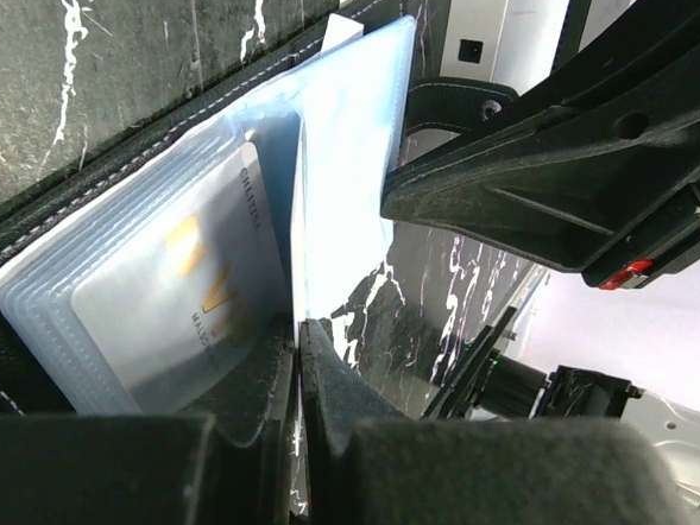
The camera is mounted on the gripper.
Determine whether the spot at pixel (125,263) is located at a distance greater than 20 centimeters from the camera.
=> no
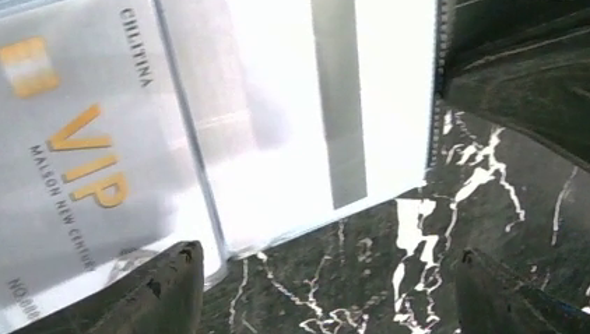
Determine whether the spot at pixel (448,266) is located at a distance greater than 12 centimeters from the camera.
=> yes
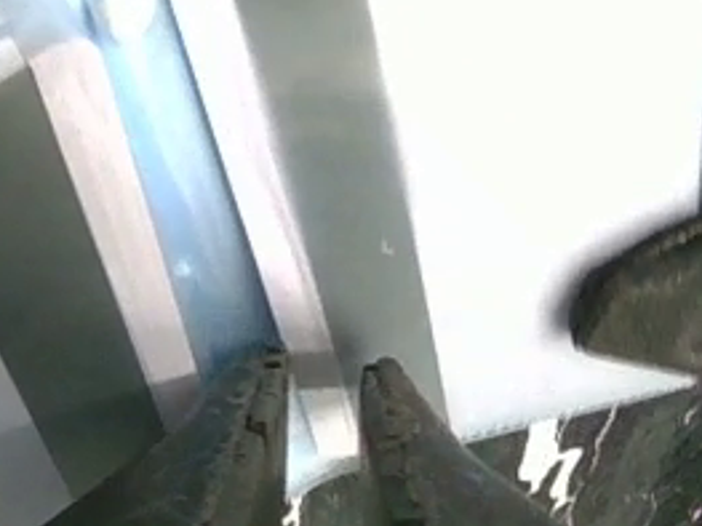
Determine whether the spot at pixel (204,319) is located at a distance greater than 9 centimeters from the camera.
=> yes
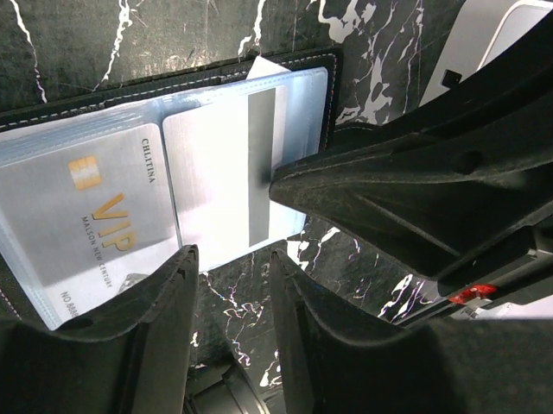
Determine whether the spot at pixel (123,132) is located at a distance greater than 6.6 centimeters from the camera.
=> yes
